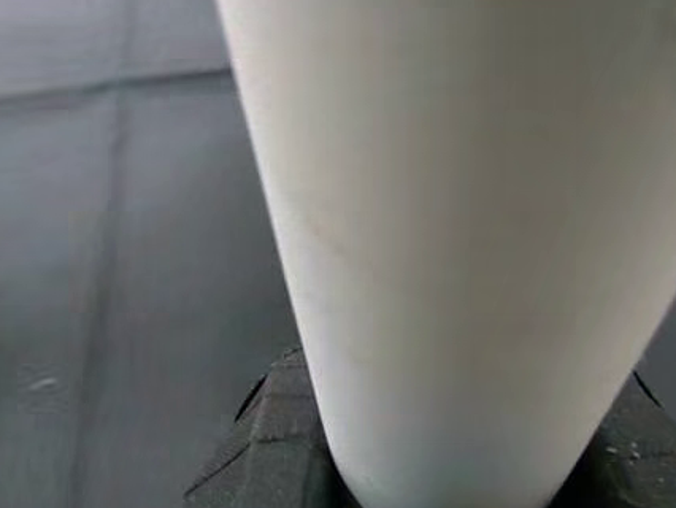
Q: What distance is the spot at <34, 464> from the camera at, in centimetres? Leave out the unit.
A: 16.0
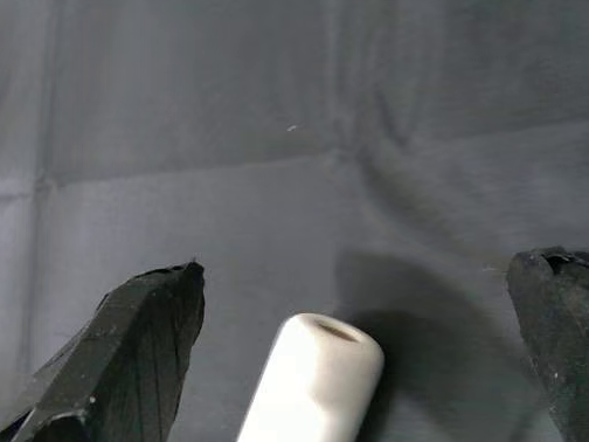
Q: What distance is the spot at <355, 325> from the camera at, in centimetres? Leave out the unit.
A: 13.9
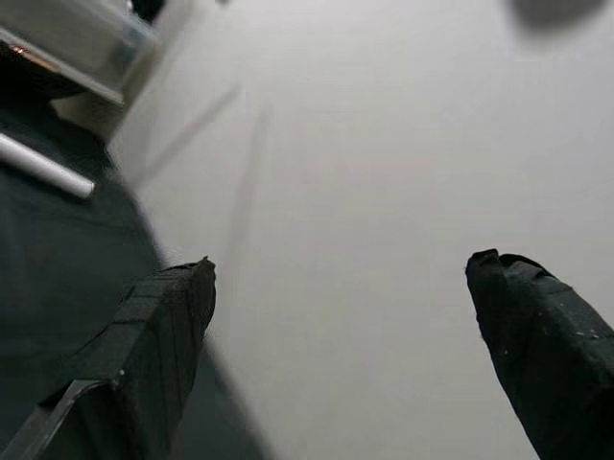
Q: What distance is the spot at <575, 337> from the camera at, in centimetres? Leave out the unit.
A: 6.5
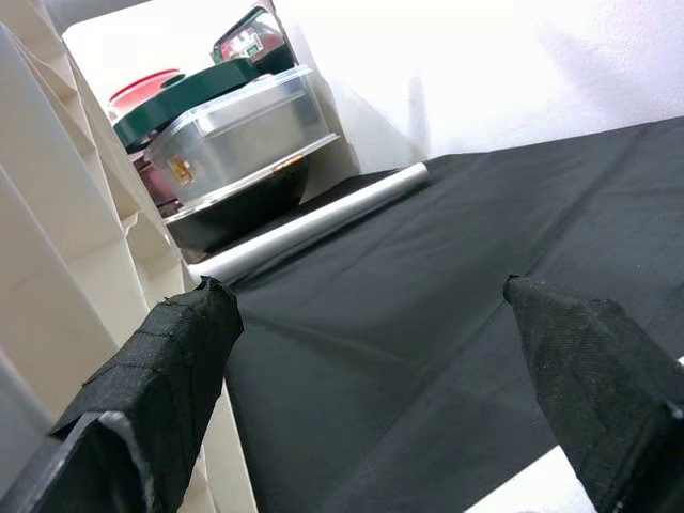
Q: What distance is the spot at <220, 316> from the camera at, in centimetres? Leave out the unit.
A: 9.3
